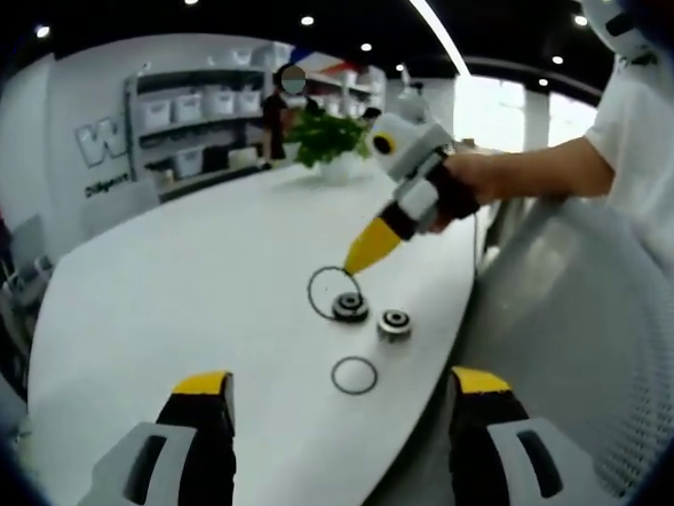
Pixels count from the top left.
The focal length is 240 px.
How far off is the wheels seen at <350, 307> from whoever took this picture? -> 11.0 inches
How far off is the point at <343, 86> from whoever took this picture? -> 118.9 inches
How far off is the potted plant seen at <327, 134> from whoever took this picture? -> 32.8 inches
